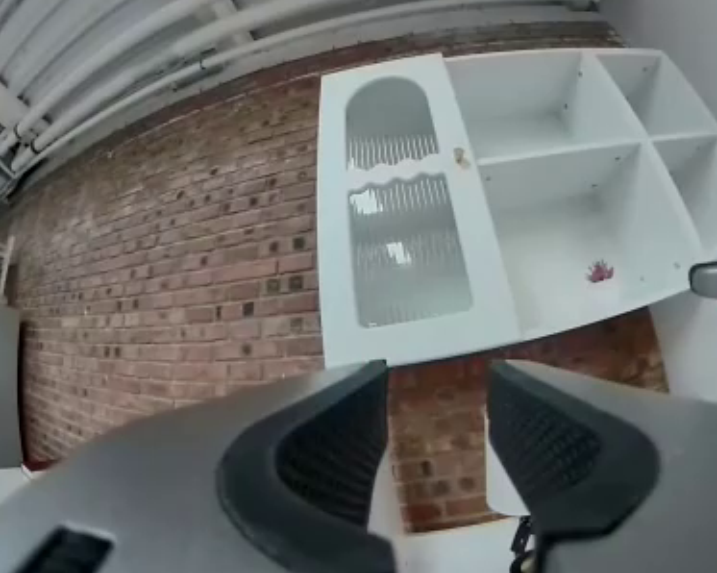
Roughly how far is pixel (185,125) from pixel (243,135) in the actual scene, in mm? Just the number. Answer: 426
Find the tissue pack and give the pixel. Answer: tissue pack not found
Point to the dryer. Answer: dryer not found
